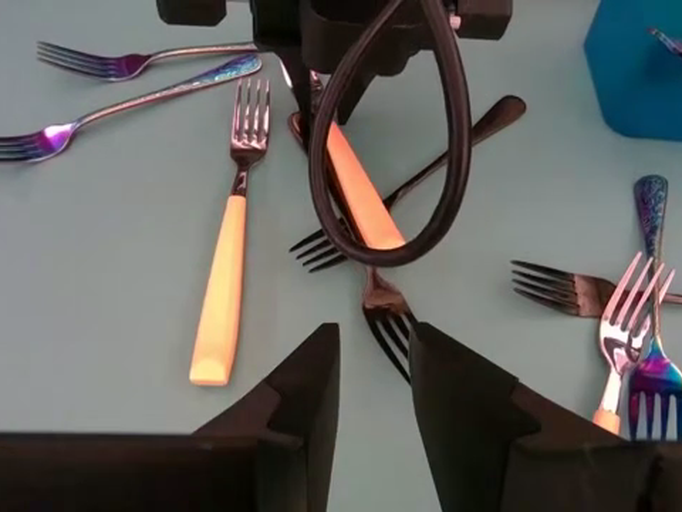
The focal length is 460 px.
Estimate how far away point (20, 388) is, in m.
0.224
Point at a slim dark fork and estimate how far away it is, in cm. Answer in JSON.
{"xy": [317, 255], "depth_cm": 26.4}
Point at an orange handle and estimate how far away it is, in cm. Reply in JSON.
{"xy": [219, 319], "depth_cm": 23.2}
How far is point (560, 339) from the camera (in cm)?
24.5
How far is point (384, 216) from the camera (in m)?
0.261
